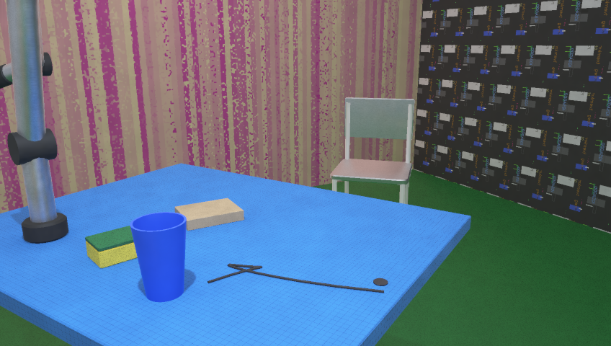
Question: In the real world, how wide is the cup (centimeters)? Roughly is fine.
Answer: A gripper closing on the cup needs an opening of about 6 centimetres.

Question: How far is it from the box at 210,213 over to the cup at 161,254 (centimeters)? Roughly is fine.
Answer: The distance of the box at 210,213 from the cup at 161,254 is about 30 centimetres.

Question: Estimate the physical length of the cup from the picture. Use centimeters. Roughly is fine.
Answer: The estimate for the length of the cup is 12 centimetres.

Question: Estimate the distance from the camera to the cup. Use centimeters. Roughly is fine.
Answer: The cup appears at a camera distance of 63 centimetres.

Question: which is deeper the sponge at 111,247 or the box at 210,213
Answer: Comparing the sponge at 111,247 with the box at 210,213, the object at greater depth is the box.

